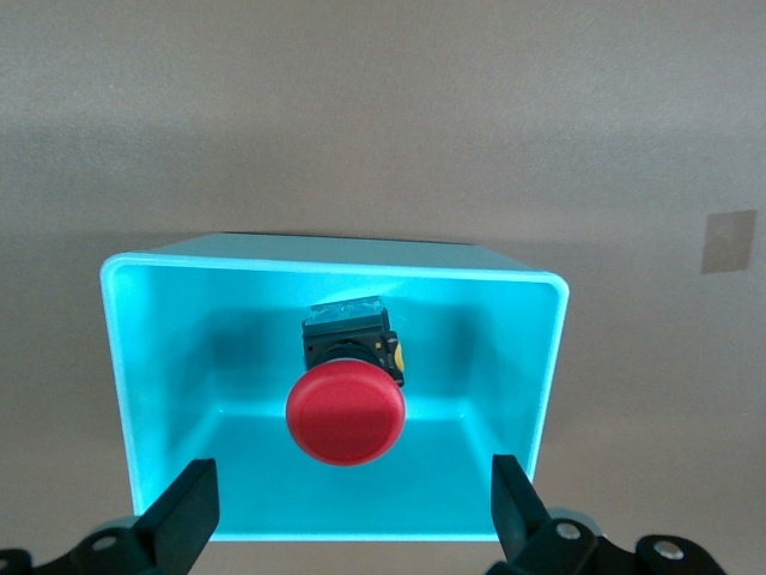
In the frame, the cyan bin at column 545, row 358 relative to the red button at column 345, row 417 is on the right.
The vertical direction in the image that takes the gripper toward the cyan bin at column 545, row 358 is up.
